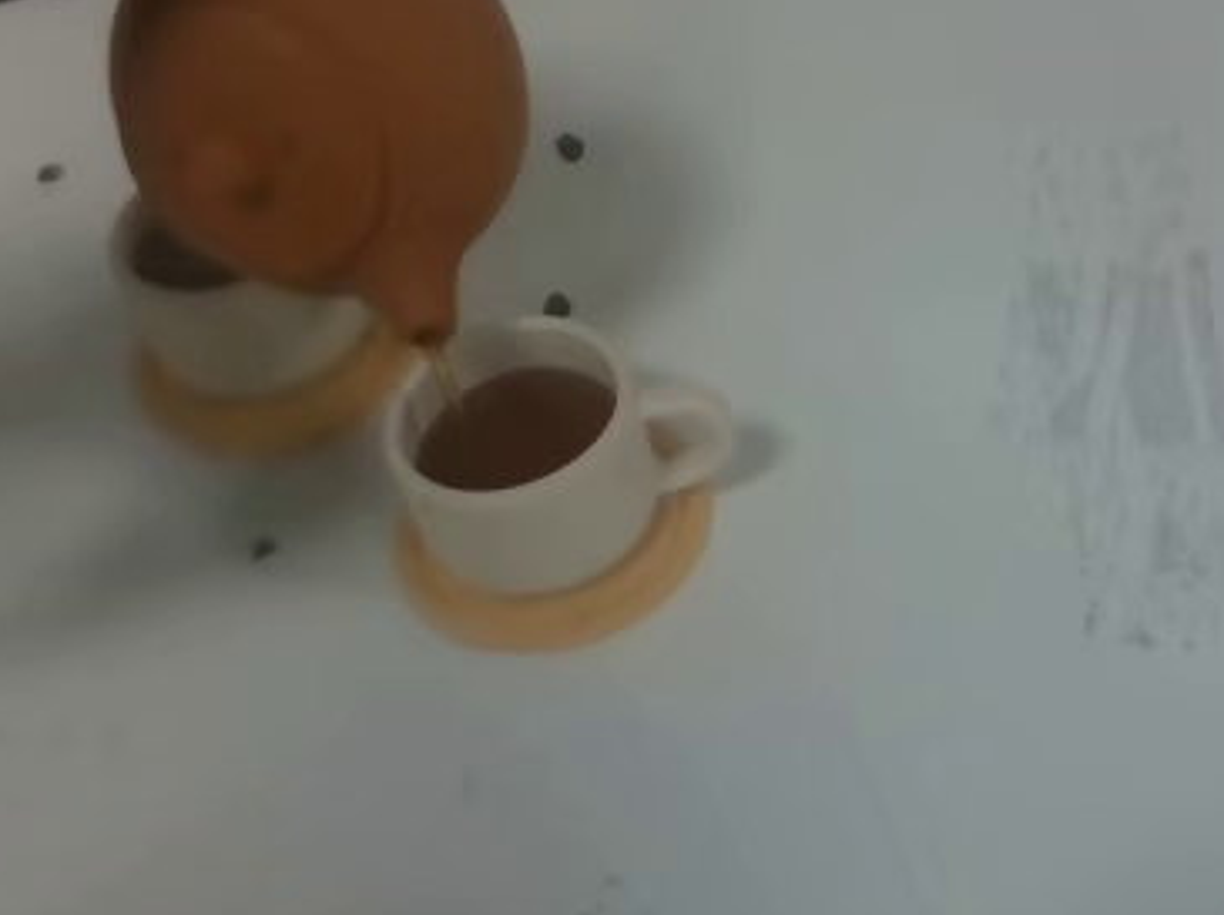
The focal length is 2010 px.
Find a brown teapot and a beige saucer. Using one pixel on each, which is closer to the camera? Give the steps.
Brown teapot: at (320, 62), depth ≈ 36.1 cm
Beige saucer: at (266, 427), depth ≈ 49.8 cm
Compare the depths: 36.1 < 49.8
Closer: brown teapot
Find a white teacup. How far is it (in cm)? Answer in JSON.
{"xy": [534, 537], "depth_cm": 43.1}
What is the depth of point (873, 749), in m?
0.42
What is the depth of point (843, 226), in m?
0.53
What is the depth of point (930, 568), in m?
0.45
